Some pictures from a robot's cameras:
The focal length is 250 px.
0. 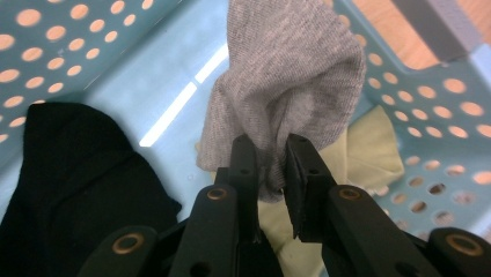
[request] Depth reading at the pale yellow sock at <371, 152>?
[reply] About 17.3 cm from the camera.
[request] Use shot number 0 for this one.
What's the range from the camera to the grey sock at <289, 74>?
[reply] I'd say 8.7 cm.
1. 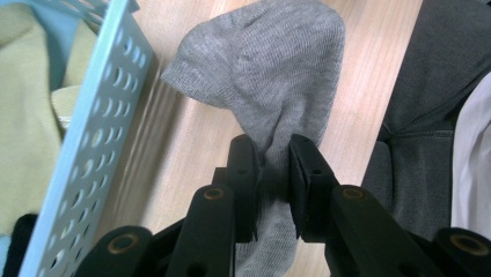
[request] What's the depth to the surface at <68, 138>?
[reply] Its depth is about 8.7 cm.
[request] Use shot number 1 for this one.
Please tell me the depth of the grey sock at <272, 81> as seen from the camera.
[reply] I'd say 10.5 cm.
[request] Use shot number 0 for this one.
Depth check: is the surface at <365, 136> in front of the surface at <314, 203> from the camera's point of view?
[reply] no
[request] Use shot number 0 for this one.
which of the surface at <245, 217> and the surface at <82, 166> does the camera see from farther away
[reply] The surface at <82, 166> is more distant.
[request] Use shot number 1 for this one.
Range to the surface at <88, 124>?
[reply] Close to 9.2 cm.
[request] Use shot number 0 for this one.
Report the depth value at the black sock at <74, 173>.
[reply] 15.4 cm or so.
